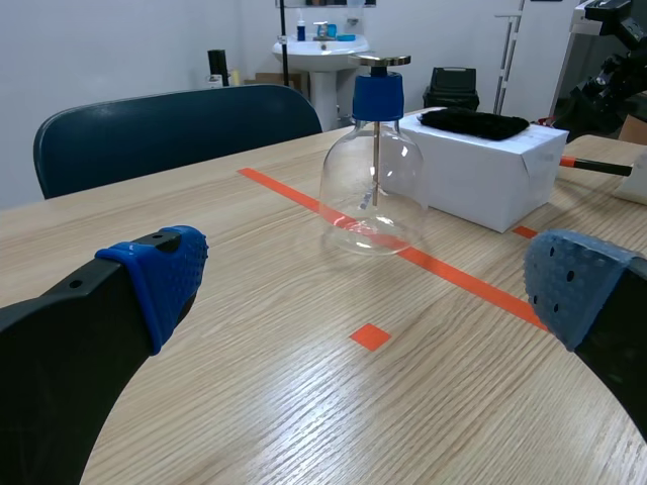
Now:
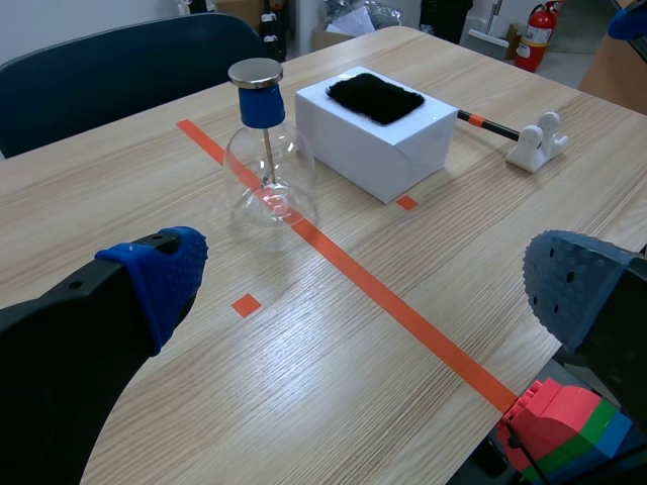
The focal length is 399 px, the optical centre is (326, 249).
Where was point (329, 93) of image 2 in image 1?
[421, 120]
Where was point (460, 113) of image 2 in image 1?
hidden
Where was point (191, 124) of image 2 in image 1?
[254, 171]
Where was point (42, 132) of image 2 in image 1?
[91, 179]
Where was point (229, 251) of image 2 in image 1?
[329, 278]
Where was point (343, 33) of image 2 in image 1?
hidden
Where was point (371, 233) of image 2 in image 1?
[499, 260]
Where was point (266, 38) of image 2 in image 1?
hidden
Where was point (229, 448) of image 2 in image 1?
out of view
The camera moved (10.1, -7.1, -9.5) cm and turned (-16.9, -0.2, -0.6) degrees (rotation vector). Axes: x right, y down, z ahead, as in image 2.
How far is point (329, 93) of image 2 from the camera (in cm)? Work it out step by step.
Match in image 1: (421, 120)
Lens distortion: small
With the camera's turn undone = (421, 120) rotated by (16.9, 0.2, 0.6) degrees = (440, -27)
Shift in y = -27 - 93 = -120 px
Pixels from centre = -27 - 249 = -276 px
Depth = (focal length * move down - pixels from centre * move ahead) / shift = (399 * (-7.1) - (-276) * (-9.5)) / (-120) = (-2832.9 - 2622) / (-120) = -5454.9 / (-120) = 45.5 cm
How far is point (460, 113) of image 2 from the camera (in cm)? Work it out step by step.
Match in image 1: hidden, so can't triangulate
Depth ≈ 54.1 cm
